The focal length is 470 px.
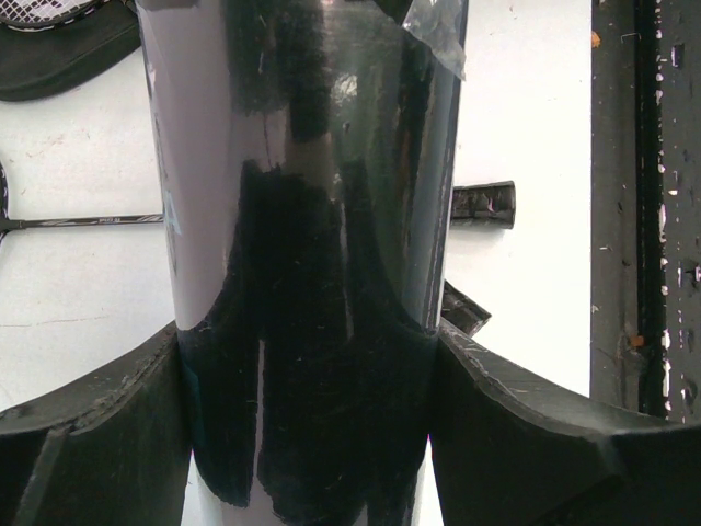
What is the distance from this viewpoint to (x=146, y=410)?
89 millimetres

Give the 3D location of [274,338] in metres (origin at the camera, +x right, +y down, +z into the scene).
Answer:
(-0.015, 0.015, 0.092)

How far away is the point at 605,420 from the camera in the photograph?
0.227ft

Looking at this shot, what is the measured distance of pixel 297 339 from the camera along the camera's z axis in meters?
0.09

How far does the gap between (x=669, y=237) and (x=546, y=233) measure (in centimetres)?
7.2

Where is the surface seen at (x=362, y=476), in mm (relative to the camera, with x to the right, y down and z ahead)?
(2, 48, 107)

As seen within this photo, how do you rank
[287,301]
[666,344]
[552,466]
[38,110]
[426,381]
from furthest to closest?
1. [38,110]
2. [666,344]
3. [426,381]
4. [287,301]
5. [552,466]

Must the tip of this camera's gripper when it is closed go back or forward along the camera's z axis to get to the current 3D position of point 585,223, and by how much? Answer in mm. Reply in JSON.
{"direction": "forward", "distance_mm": 171}

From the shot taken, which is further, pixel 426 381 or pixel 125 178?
pixel 125 178

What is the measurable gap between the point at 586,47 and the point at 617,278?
16.9 centimetres

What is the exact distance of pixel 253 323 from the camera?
9.2 cm

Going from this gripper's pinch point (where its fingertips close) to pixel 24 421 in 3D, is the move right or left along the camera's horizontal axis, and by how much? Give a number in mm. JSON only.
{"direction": "left", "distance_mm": 35}

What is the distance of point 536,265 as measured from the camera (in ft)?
1.04

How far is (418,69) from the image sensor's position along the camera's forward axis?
0.08m

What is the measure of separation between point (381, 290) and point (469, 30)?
340 millimetres

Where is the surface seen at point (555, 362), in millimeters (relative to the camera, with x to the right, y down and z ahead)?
(128, 62, 302)

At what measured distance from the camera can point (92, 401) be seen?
0.08 meters

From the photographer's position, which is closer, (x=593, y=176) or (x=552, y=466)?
(x=552, y=466)

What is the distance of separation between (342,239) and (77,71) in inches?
17.06

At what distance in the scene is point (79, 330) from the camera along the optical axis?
14.05 inches

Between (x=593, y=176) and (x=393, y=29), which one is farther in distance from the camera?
(x=593, y=176)

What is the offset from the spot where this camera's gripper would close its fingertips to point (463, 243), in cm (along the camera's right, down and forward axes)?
(8.9, -3.1, 17.9)

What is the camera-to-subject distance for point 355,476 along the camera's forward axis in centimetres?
10.6

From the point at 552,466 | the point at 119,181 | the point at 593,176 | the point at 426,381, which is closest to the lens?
the point at 552,466

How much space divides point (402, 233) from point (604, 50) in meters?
0.36

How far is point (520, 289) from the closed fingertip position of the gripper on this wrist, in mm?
207

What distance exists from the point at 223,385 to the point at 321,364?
0.02 metres
